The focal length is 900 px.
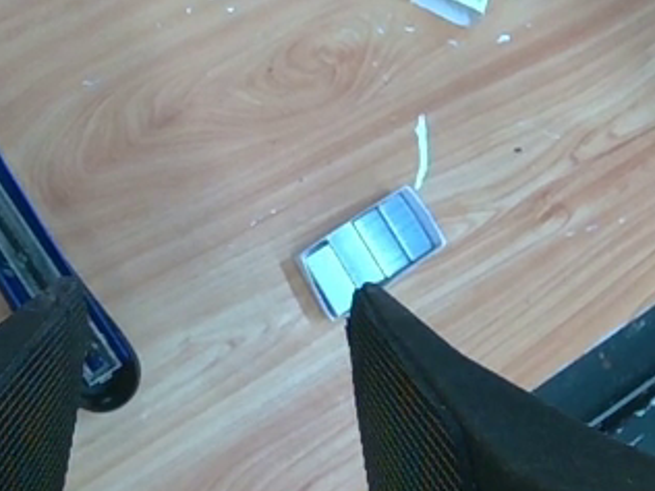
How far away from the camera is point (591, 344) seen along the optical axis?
40.7 centimetres

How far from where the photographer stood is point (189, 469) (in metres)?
0.34

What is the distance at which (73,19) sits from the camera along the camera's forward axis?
0.35 metres

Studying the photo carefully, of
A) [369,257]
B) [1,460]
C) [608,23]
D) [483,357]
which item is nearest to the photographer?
[1,460]

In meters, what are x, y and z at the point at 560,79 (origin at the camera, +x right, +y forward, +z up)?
(0.106, 0.424, 0.077)

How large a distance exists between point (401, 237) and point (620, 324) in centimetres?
11.2

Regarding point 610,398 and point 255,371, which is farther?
point 610,398

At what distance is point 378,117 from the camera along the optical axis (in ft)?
1.28

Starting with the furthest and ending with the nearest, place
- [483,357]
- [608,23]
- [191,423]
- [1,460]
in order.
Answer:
1. [608,23]
2. [483,357]
3. [191,423]
4. [1,460]

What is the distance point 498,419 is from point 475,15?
334 mm

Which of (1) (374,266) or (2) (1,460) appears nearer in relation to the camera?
(2) (1,460)

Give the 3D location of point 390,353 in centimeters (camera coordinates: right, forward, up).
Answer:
(0.7, 11.2, -1.3)

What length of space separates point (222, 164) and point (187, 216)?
0.03 metres

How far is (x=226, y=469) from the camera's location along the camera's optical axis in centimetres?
34.4

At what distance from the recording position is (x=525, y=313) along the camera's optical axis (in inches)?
15.69

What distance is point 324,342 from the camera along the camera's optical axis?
1.198 ft

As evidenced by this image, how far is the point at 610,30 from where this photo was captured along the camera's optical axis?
43.8cm

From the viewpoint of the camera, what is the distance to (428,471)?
0.09 meters

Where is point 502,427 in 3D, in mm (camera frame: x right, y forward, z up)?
(16, 88, -17)

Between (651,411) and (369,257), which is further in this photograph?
(651,411)

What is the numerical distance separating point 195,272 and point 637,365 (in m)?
0.20

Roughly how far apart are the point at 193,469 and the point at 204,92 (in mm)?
149

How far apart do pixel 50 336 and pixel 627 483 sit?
70mm
